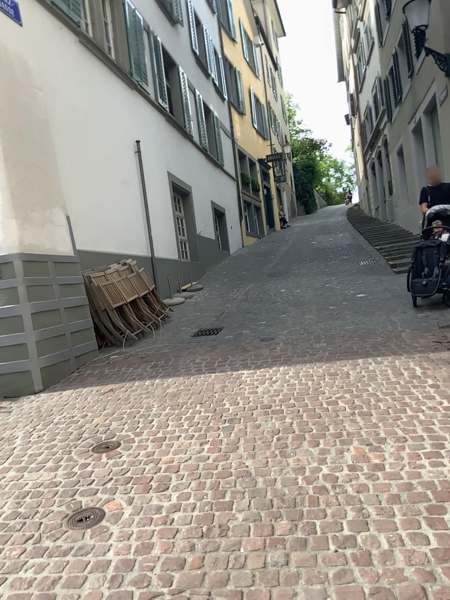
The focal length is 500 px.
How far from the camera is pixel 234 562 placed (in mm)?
2061

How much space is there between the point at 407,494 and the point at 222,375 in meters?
2.29

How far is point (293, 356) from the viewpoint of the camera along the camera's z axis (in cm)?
488

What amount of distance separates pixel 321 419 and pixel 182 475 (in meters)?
1.05

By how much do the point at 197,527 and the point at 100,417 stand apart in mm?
1691

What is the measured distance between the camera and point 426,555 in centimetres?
199

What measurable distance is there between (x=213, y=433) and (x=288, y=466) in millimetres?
679

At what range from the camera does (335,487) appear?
8.26ft

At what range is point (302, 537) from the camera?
7.13 ft

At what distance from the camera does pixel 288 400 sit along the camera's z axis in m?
3.73

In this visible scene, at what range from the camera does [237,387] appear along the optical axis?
4145mm

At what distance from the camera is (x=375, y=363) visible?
4375 millimetres

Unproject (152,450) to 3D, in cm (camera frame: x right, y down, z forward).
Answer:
(-45, 99, 317)

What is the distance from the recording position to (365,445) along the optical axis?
2912 millimetres

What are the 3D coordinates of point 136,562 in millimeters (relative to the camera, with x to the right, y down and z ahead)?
(-375, 1146, 2127)

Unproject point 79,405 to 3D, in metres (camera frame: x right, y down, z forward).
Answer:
(-1.18, 0.92, 4.10)
